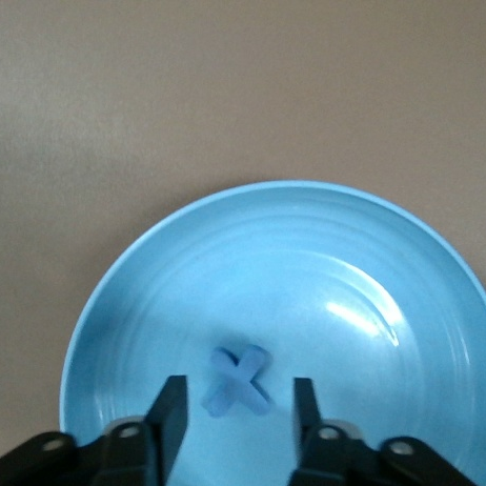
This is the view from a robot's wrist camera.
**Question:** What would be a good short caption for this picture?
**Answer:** Gripper above a blue X-shaped piece on a plate

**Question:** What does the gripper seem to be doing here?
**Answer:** Picking up or placing a small object

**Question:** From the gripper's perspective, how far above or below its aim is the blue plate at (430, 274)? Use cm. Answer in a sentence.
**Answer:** The blue plate at (430, 274) is 5.3 centimeters up.

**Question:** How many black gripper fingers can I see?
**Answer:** Two

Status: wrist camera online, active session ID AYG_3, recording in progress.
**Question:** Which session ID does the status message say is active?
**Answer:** AYG_3

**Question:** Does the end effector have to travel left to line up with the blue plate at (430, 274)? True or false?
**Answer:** False

